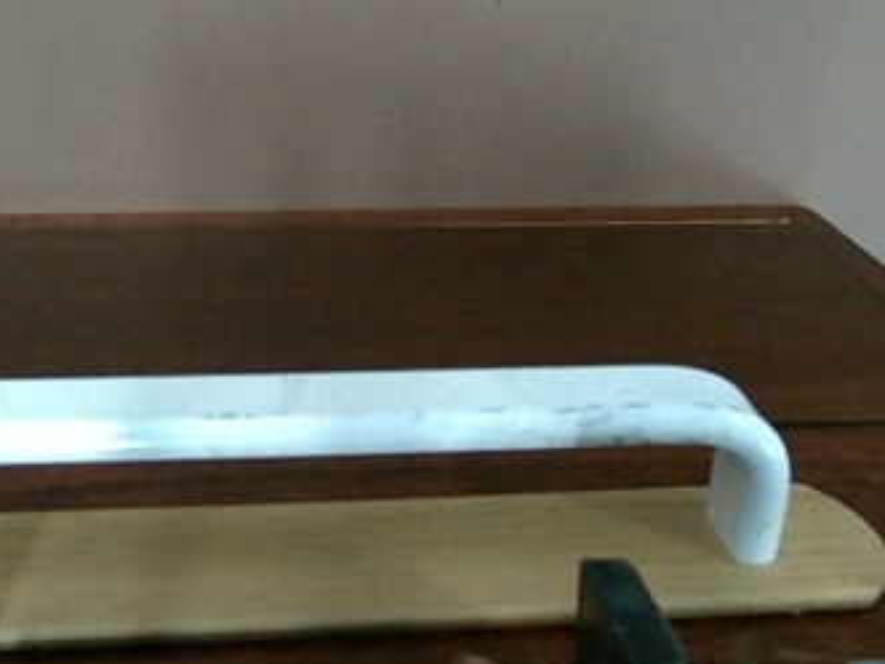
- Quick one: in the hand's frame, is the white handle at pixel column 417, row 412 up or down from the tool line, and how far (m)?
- 0.036 metres up.
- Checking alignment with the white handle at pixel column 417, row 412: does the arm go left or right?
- Right.
